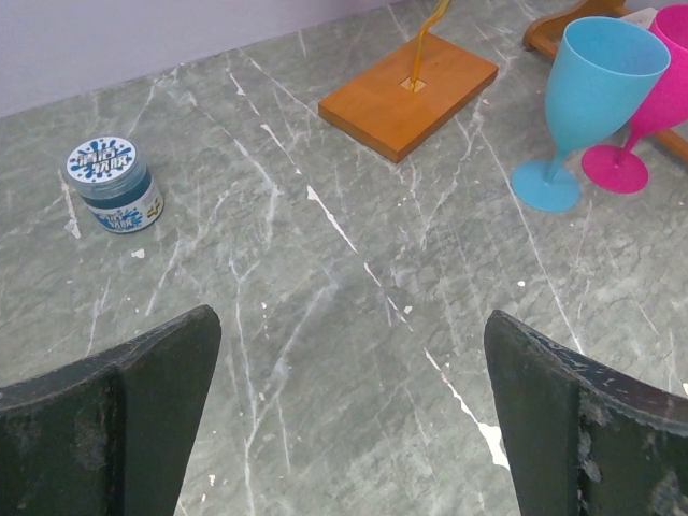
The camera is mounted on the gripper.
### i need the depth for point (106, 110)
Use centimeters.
56.6 centimeters

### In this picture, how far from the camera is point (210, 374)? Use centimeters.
14.5 centimeters

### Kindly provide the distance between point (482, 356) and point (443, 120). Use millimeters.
289 millimeters

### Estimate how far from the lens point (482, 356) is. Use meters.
0.387 meters

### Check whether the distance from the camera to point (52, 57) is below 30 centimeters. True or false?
False

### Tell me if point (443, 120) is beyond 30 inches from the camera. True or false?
False

